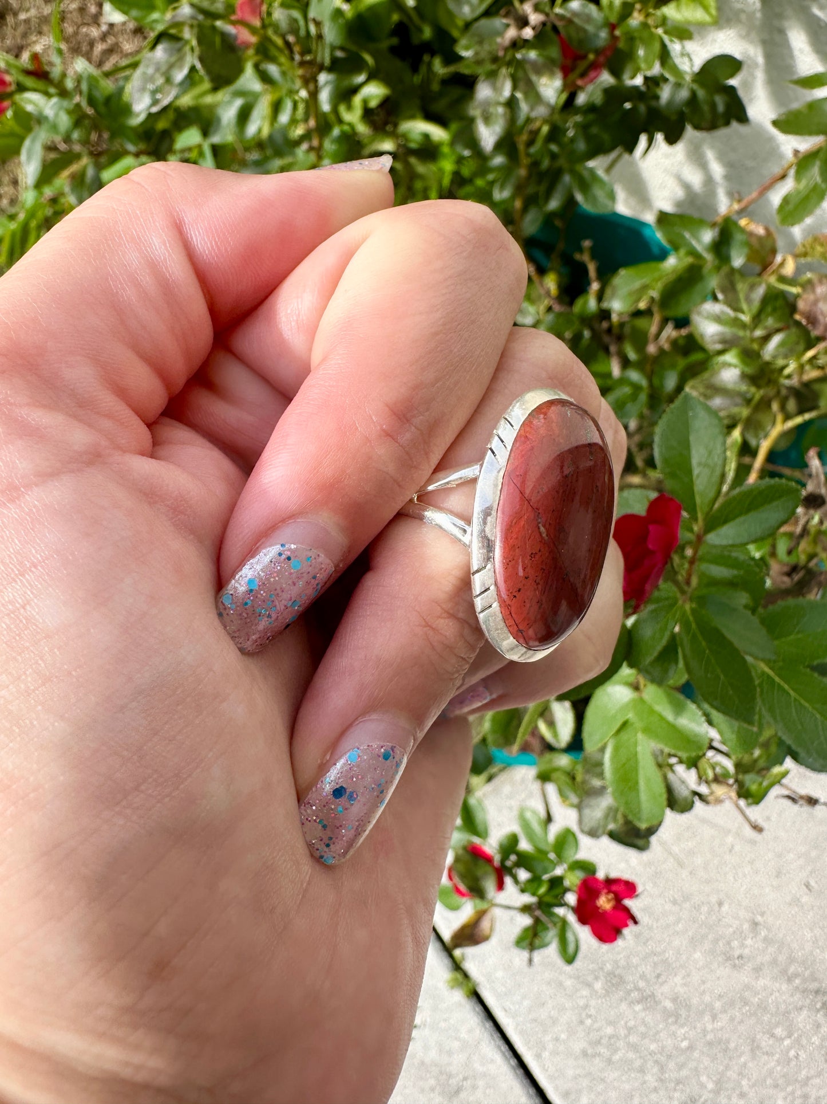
(1) Let me know the length of the silver bezel setting at column 489, row 527. [centimetres] Format: JSON
Solution: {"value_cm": 2.9}
(2) I want to know how far the silver ring at column 534, row 522 is from the camera. [centimetres] Format: JSON
Solution: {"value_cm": 13.9}
(3) Please tell me the depth of the silver bezel setting at column 489, row 527 as seen from the camera. [centimetres] Format: JSON
Solution: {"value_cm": 13.9}
